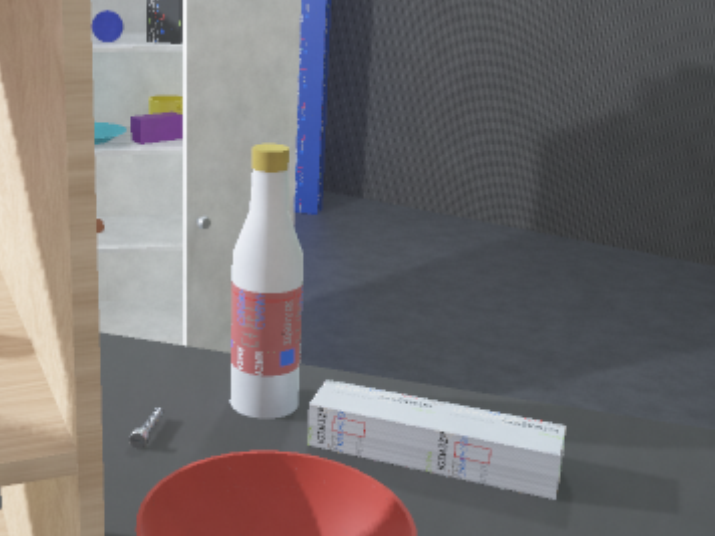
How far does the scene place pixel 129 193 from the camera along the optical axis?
2.42m

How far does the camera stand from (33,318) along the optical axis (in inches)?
18.16

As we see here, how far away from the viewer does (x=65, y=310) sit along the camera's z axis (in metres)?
0.38

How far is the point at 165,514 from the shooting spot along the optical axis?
651 mm

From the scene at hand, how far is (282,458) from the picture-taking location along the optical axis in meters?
0.70

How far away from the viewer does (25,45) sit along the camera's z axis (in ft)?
1.33
